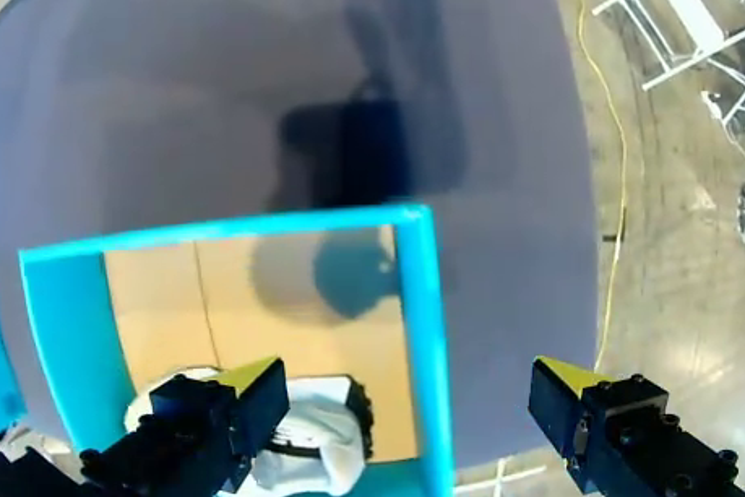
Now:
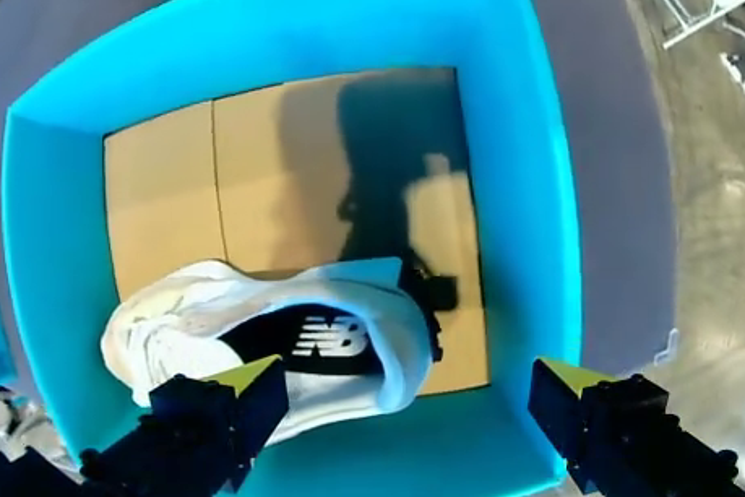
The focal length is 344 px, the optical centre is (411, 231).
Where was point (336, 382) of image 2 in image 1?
[304, 463]
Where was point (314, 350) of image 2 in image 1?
[287, 441]
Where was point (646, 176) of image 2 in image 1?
[571, 298]
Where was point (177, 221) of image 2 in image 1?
[176, 332]
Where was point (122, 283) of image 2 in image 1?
[134, 372]
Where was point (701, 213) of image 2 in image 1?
[668, 253]
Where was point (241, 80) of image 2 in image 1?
hidden
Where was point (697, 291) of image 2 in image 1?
[659, 327]
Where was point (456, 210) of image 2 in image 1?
[393, 341]
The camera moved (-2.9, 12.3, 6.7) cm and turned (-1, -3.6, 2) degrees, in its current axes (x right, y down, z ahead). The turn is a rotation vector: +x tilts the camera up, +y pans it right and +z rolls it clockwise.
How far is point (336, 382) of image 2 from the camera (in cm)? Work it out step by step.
Match in image 1: (304, 463)
Lens distortion: too large to triangulate
Depth ≈ 21.5 cm
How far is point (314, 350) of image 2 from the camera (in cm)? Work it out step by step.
Match in image 1: (287, 441)
Lens distortion: too large to triangulate
Depth ≈ 22.3 cm
